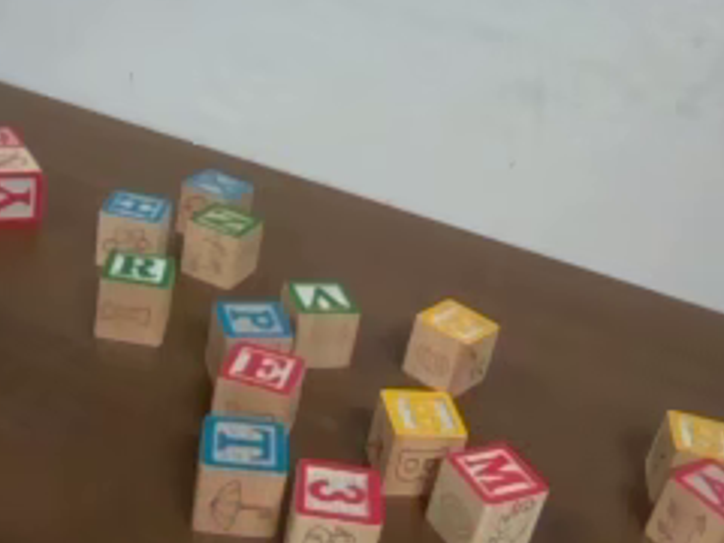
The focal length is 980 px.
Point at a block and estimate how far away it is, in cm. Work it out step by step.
Position in the image: (336, 523)
Edge pixels: (288, 518), (377, 531)
Size in pixels = √((377 − 288)² + (531 − 518)²) = 90 px
Actual size ≈ 3.0 cm
Depth = focal length × actual size ÷ size in pixels = 980 × 3.0 ÷ 90 = 32.7 cm
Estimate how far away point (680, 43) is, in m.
0.56
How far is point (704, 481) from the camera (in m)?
0.39
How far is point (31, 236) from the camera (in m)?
0.51
